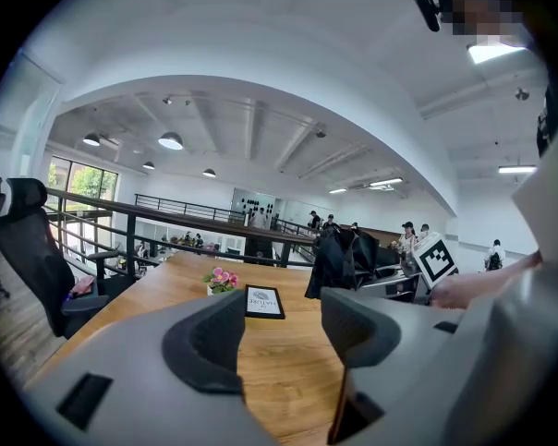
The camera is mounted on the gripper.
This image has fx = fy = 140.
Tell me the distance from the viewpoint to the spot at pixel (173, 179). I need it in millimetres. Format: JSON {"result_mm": 5016}
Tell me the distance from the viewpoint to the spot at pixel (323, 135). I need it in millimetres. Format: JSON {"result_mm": 2387}
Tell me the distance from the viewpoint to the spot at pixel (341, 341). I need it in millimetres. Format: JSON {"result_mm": 62}
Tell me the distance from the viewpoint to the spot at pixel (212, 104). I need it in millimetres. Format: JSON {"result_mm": 2681}
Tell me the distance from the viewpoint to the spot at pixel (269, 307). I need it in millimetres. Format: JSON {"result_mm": 480}
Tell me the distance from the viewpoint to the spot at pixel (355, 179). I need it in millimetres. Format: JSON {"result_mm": 4797}
